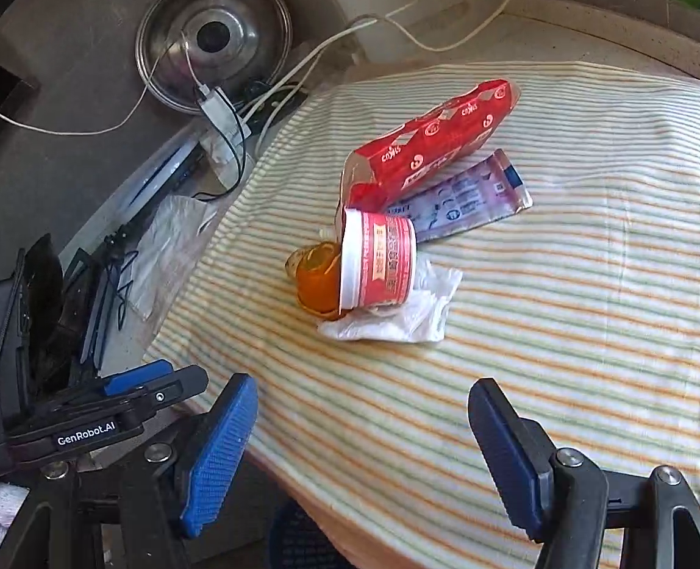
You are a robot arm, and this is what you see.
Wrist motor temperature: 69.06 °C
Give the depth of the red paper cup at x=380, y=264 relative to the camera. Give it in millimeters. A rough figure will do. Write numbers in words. Two hundred nineteen millimetres.
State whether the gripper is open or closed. The gripper is open.
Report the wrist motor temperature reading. The wrist motor temperature is 69.06 °C.
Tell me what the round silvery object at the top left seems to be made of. It seems to be made of shiny metal.
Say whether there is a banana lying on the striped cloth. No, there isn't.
